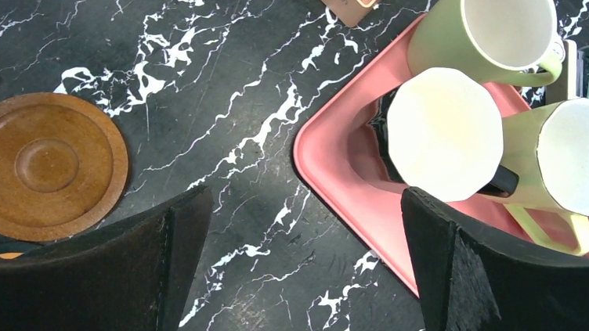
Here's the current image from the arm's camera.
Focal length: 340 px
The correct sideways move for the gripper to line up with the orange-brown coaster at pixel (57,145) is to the left.
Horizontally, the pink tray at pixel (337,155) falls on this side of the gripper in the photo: right
